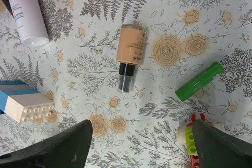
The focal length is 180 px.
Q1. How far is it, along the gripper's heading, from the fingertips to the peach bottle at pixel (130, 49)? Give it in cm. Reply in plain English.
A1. The forward distance from the fingertips along the gripper's axis to the peach bottle at pixel (130, 49) is 13.2 centimeters.

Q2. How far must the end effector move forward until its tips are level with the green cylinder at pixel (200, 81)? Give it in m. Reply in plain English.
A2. To be level with the green cylinder at pixel (200, 81), the gripper must still advance 0.092 meters.

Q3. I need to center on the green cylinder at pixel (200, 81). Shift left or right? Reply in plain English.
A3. Relative to the end effector, the green cylinder at pixel (200, 81) falls on the right.

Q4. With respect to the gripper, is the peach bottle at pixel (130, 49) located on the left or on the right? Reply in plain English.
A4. Horizontally, the peach bottle at pixel (130, 49) is offset from the gripper to the left.

